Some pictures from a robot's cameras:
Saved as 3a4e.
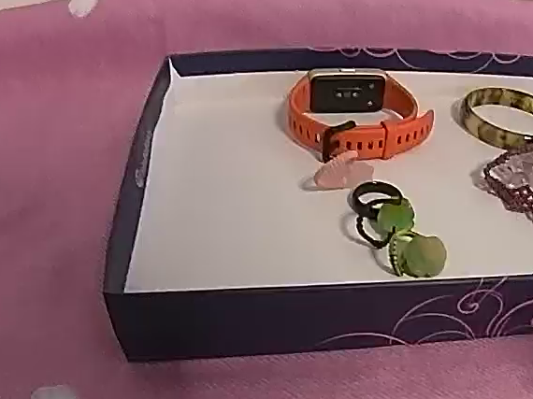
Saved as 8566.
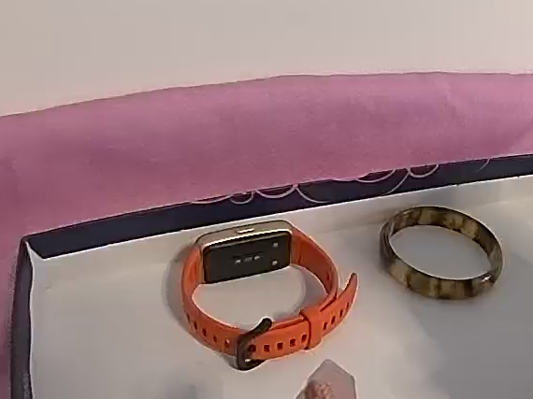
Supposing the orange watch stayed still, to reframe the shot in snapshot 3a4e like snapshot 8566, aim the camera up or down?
up
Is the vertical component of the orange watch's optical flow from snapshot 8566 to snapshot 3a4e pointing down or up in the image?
up
